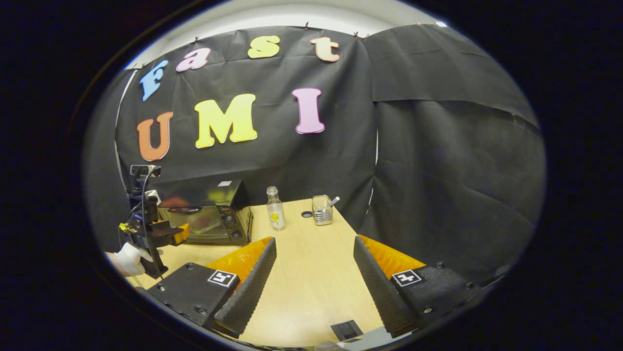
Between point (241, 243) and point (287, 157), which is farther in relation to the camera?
point (287, 157)

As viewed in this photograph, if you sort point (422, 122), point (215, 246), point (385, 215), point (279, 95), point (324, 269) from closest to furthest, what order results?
point (324, 269), point (215, 246), point (422, 122), point (279, 95), point (385, 215)

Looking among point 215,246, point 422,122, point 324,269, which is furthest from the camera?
point 422,122

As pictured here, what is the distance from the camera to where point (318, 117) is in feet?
2.548

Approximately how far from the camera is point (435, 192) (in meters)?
0.557

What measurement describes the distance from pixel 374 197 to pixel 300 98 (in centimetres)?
85.4

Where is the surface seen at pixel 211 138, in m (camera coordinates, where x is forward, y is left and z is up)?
(0.668, 0.522, 0.245)

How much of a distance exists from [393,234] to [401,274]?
0.967 metres

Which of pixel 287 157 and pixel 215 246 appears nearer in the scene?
pixel 215 246

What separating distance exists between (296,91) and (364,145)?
20.98 inches

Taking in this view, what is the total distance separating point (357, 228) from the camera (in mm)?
1122

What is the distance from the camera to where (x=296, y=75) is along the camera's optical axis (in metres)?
0.684

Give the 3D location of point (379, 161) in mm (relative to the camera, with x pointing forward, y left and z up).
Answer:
(917, -434, 128)

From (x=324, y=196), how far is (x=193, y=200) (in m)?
0.516

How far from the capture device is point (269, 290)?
30.1 cm

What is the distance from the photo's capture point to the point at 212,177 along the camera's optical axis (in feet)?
2.351

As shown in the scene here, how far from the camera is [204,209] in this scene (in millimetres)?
398

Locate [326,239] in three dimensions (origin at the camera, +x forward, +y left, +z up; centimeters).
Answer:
(52.0, -5.4, -24.4)

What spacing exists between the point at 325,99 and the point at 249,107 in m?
0.412

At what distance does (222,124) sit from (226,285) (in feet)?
2.734

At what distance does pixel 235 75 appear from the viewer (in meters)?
0.596

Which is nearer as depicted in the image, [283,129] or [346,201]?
[283,129]

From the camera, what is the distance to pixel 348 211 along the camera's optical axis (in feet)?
3.400
